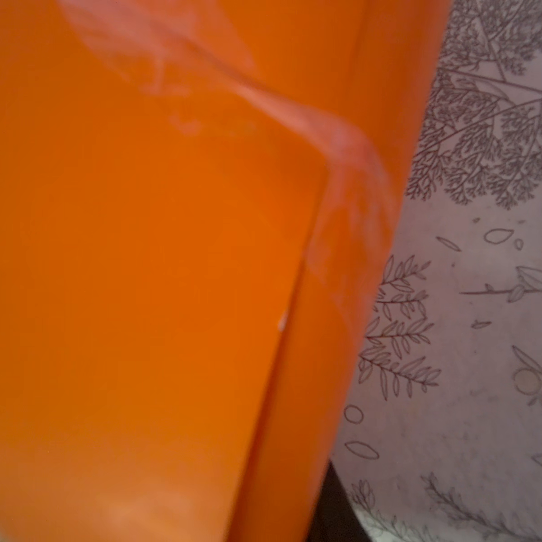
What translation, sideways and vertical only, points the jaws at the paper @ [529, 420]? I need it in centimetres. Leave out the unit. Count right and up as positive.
8.1, 0.3
